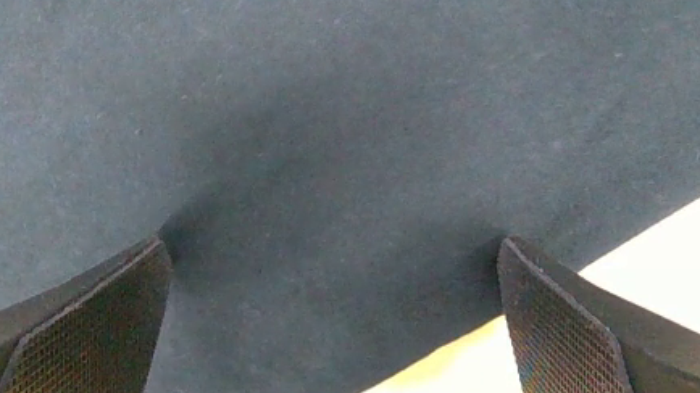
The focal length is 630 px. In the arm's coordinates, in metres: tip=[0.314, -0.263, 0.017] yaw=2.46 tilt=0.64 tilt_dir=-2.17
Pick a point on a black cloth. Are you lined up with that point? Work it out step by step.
Black cloth: at (320, 21)
Spot straight below the gripper: (332, 238)
Error right in the image ≈ -0.003 m
Error up in the image ≈ 0.051 m
Image right, in the arm's axes = (cos(yaw), sin(yaw)) = (cos(2.46), sin(2.46)) = (-0.777, 0.630)
Image up, in the arm's axes = (-sin(yaw), cos(yaw)) = (-0.630, -0.777)
Move = error right × image right + error up × image up = -0.003 × (-0.777, 0.630) + 0.051 × (-0.630, -0.777) = (-0.030, -0.042) m
Goal = tip + move = (0.314, -0.263) + (-0.030, -0.042) = (0.284, -0.305) m
Length of the move = √((-0.030)² + (-0.042)²) = 0.052 m
Lined up (within 0.02 m)? 0.052 ≥ 0.02, so no
